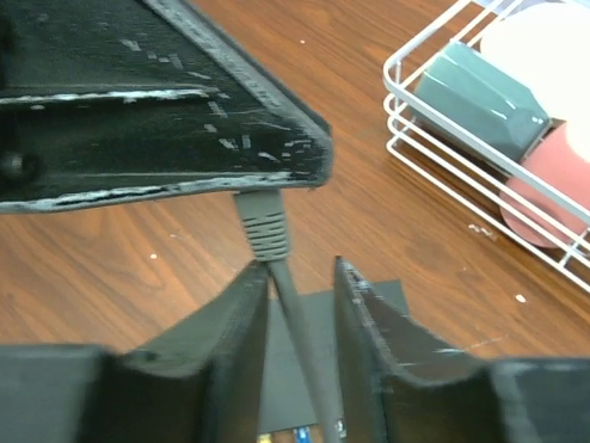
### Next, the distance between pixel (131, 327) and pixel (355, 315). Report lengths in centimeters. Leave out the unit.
35.1

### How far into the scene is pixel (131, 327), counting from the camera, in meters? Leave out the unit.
0.405

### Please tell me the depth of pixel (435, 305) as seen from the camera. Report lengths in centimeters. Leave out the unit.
40.9

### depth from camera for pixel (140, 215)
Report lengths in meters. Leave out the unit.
0.456

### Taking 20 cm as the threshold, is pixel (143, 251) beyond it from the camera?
Yes.

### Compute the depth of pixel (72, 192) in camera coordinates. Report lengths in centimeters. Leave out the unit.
10.8

